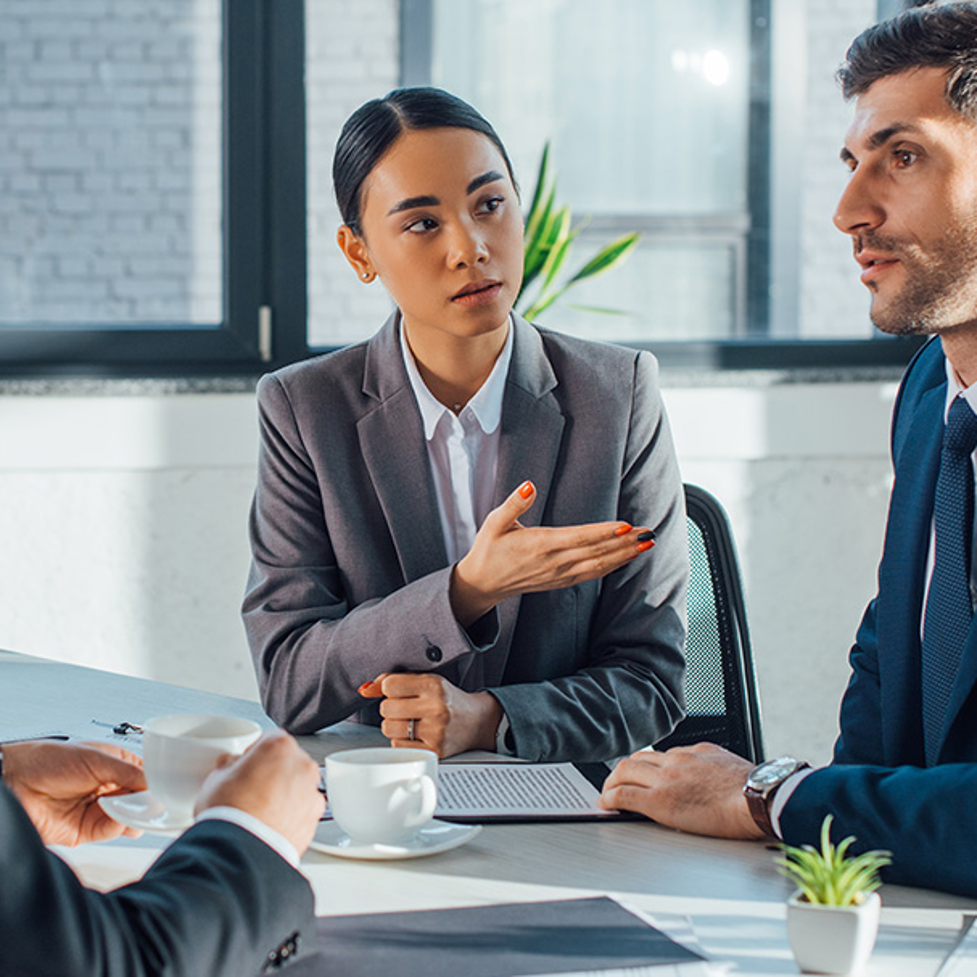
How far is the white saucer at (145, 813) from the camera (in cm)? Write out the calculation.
Edge pixels: (98, 800), (191, 821)
Actual span ≈ 8.5 cm
Span in the image = sqrt((191 - 98)^2 + (821 - 800)^2) = 95 px
Focal length ≈ 1640 px
Distance from the camera = focal length * actual span / span in the image = 1640 * 8.5 / 95 = 146.7 cm
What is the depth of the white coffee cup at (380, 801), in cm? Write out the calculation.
Edge pixels: (327, 793), (437, 793)
Actual span ≈ 9.2 cm
Span in the image = 437 - 327 = 110 px
Distance from the camera = focal length * actual span / span in the image = 1640 * 9.2 / 110 = 137.2 cm
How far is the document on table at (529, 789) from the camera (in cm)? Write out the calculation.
Edge pixels: (433, 815), (625, 815)
Actual span ≈ 18.5 cm
Span in the image = 625 - 433 = 192 px
Distance from the camera = focal length * actual span / span in the image = 1640 * 18.5 / 192 = 158.0 cm
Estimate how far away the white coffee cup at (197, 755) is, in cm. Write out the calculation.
Edge pixels: (143, 736), (261, 736)
Actual span ≈ 9.9 cm
Span in the image = 261 - 143 = 118 px
Distance from the camera = focal length * actual span / span in the image = 1640 * 9.9 / 118 = 137.6 cm
